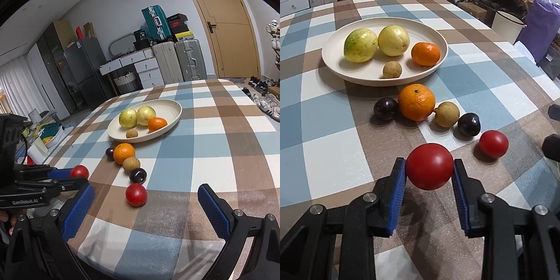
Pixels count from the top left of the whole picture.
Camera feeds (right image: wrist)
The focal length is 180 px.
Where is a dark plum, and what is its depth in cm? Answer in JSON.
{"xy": [468, 124], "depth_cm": 18.6}
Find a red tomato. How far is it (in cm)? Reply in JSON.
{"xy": [429, 166], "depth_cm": 10.3}
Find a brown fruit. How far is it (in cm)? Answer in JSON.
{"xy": [447, 115], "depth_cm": 18.5}
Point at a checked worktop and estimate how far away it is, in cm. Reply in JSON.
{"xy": [288, 138], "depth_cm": 15.6}
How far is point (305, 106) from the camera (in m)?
0.19
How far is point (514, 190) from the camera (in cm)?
16.6
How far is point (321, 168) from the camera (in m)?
0.15
